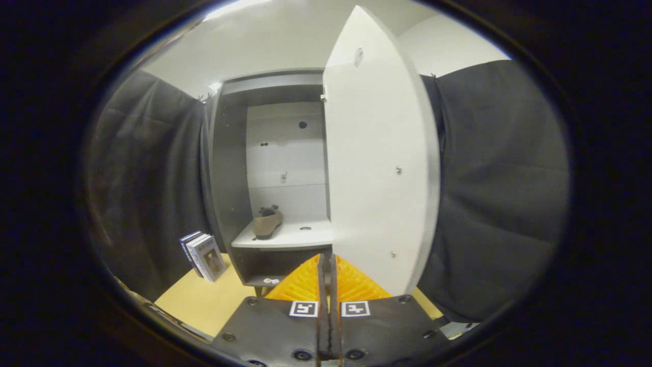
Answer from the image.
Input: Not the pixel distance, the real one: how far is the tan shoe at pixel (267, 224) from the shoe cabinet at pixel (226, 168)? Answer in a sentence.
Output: The distance from the tan shoe at pixel (267, 224) to the shoe cabinet at pixel (226, 168) is 25.4 centimeters.
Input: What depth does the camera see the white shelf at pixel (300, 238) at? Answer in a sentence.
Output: The photo places the white shelf at pixel (300, 238) at a depth of 50.0 centimeters.
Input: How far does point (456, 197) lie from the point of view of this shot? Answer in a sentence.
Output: Measured from the camera, point (456, 197) is 69.7 centimeters away.
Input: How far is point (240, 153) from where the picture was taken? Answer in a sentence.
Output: Seen from the camera, point (240, 153) lies at a depth of 60.0 centimeters.
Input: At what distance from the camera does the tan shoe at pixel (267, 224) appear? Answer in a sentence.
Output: The distance between the lens and the tan shoe at pixel (267, 224) is 49.2 centimeters.
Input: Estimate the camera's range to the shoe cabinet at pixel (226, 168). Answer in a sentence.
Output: The camera's distance to the shoe cabinet at pixel (226, 168) comes out to 47.6 centimeters.
